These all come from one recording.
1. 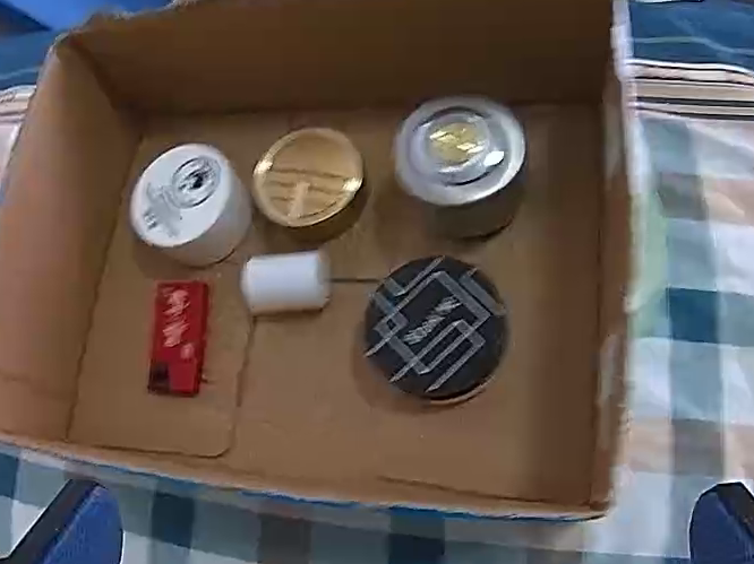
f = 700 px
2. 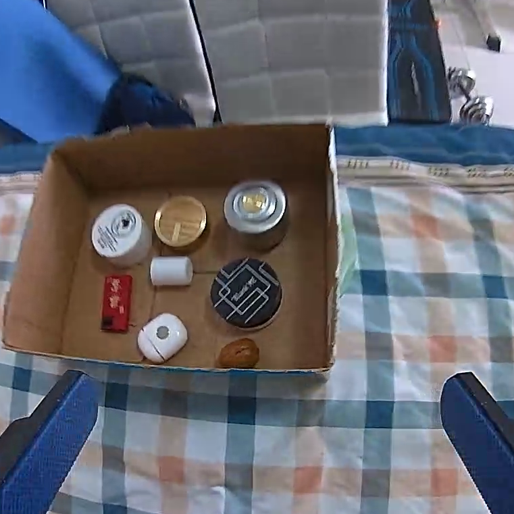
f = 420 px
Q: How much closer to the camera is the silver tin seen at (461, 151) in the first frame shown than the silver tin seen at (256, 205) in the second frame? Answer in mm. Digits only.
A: 90
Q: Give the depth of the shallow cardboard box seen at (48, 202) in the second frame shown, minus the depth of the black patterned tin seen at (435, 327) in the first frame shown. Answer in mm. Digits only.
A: 97
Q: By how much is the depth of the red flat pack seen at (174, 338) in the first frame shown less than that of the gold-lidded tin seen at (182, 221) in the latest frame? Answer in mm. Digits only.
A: 79
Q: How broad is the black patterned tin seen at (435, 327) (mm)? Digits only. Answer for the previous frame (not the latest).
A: 78
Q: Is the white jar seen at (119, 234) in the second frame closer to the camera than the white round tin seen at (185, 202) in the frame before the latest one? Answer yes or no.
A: No
